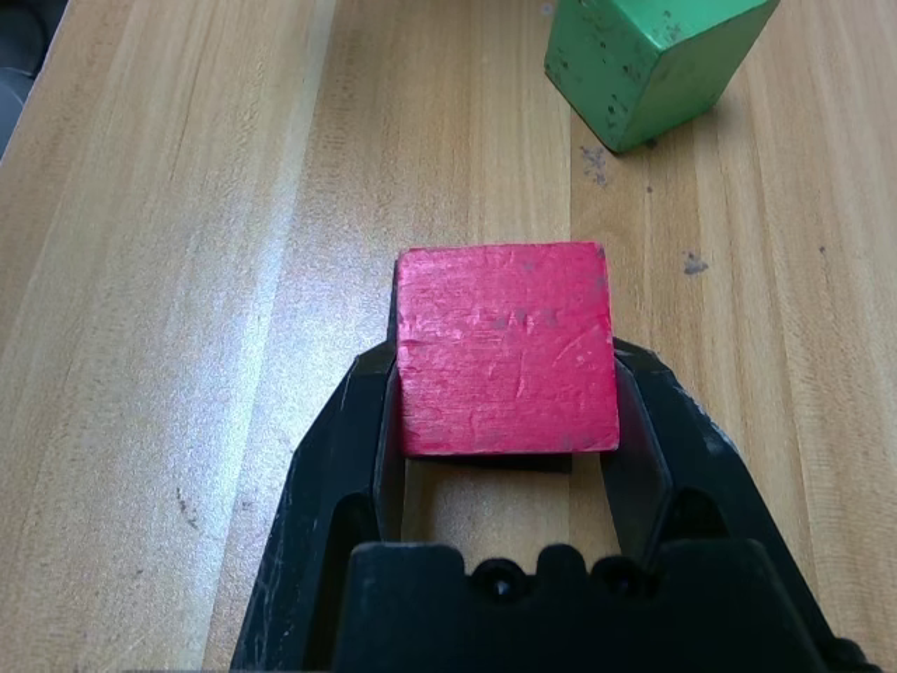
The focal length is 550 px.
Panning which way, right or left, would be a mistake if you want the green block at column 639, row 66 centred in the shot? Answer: Left
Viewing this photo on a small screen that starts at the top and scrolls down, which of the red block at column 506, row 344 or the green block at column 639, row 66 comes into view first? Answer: The green block
